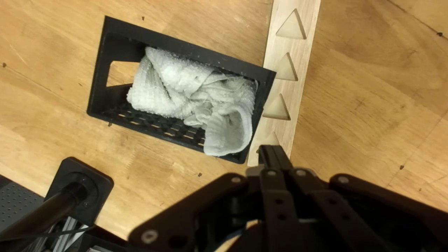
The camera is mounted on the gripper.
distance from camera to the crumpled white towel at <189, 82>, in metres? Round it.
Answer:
0.22m, roughly.
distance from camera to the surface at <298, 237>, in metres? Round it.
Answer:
0.08m, roughly.
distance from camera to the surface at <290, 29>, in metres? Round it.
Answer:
0.30m, roughly.
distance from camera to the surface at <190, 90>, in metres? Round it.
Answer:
0.22m, roughly.
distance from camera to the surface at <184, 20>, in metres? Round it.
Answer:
0.31m, roughly.
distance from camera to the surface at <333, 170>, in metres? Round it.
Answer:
0.34m, roughly.
